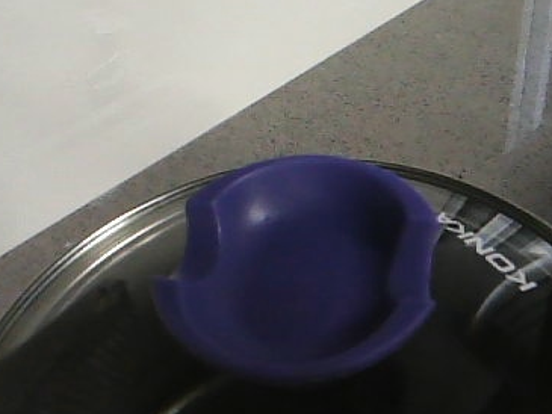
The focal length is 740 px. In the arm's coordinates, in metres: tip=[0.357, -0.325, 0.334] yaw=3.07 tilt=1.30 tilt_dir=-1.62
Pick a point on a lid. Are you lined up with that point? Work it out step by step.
Lid: pixel (508, 275)
Going straight down, the gripper lands: below the image
Offset right in the image: about 0.041 m
Offset up in the image: about 0.059 m
Image right, in the arm's axes = (cos(yaw), sin(yaw)) = (cos(3.07), sin(3.07)) = (-0.997, 0.072)
Image up, in the arm's axes = (-sin(yaw), cos(yaw)) = (-0.072, -0.997)
Move = offset right * image right + offset up * image up = 0.041 * (-0.997, 0.072) + 0.059 * (-0.072, -0.997) = (-0.045, -0.056) m
New position = tip + move = (0.357, -0.325) + (-0.045, -0.056) = (0.312, -0.381) m
Length of the move = sqrt((-0.045)^2 + (-0.056)^2) = 0.072 m
Lined up (within 0.02 m)? 0.072 >= 0.02, so no
